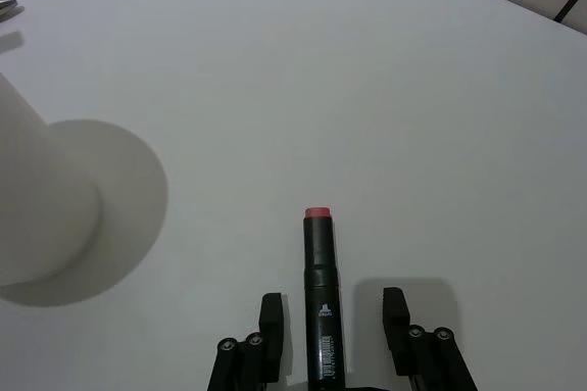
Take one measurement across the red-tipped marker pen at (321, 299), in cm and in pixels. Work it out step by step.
Physical size ≈ 1.6 cm
Endpoints: (306, 300), (340, 299)
Size in pixels = √((340 - 306)² + (300 - 299)²) = 34 px
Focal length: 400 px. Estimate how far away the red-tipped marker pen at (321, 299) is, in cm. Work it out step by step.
Distance from the camera = focal length · physical size / size in pixels = 400 · 1.6 / 34 = 18.8 cm
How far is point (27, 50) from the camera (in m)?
0.244
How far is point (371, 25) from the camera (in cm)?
26.0
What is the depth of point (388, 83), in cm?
24.8
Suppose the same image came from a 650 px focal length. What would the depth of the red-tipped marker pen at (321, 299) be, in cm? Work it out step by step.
Distance from the camera = focal length · physical size / size in pixels = 650 · 1.6 / 34 = 30.6 cm
